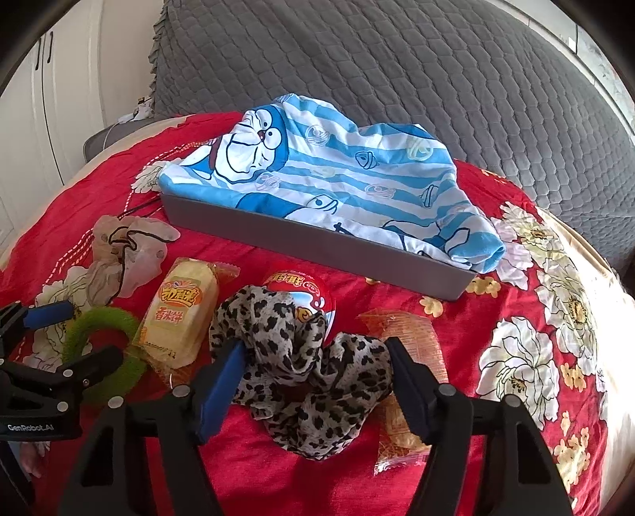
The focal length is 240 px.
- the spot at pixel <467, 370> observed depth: 0.14 m
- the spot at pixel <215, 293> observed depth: 0.16 m
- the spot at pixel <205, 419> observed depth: 0.06 m
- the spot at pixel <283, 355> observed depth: 0.09 m
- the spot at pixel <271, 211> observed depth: 0.19 m
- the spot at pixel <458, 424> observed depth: 0.05 m
